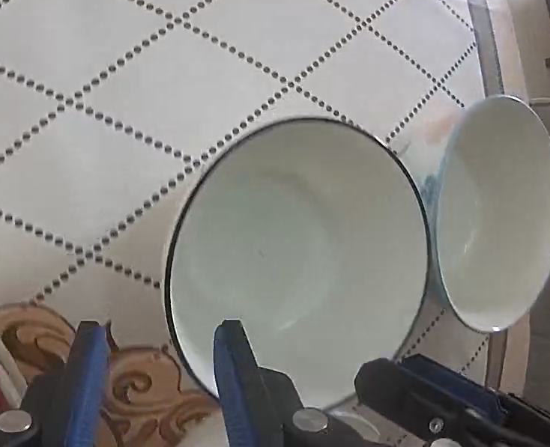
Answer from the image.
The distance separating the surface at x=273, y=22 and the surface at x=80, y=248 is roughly 14 cm.
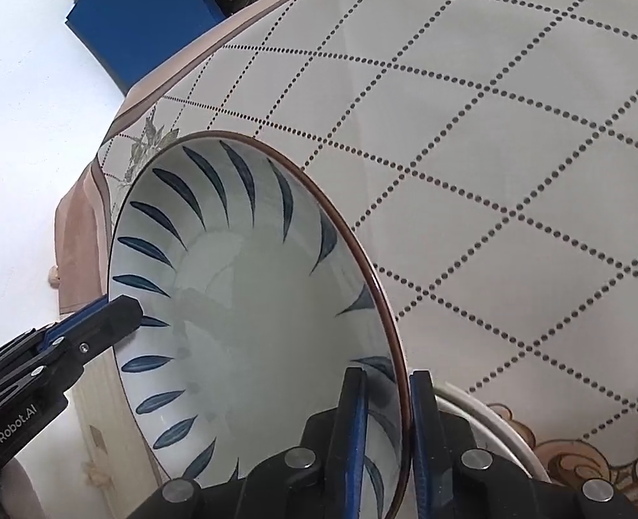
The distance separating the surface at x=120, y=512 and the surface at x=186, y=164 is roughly 88 cm.
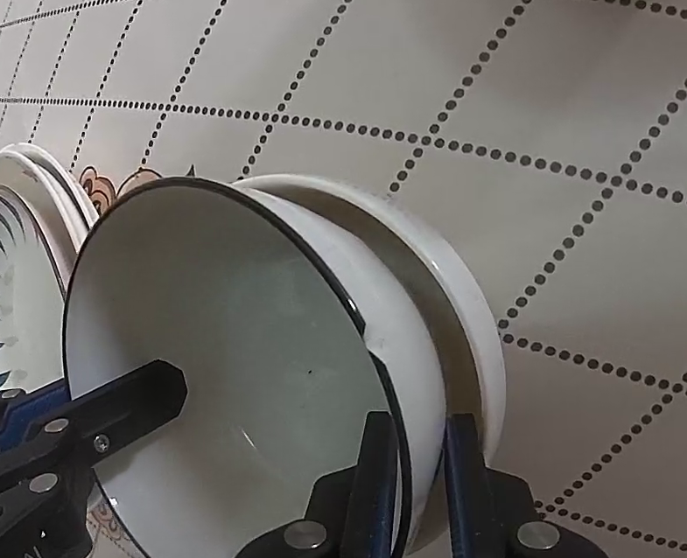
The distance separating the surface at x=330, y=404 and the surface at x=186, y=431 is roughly 5 cm.
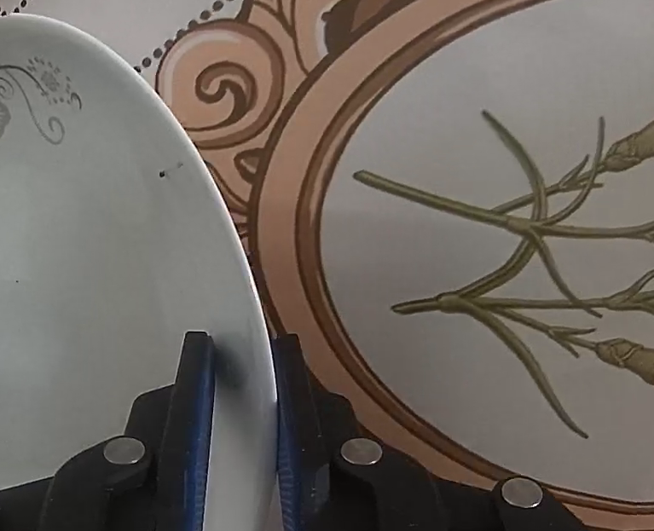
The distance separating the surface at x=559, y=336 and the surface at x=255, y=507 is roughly 9 cm.
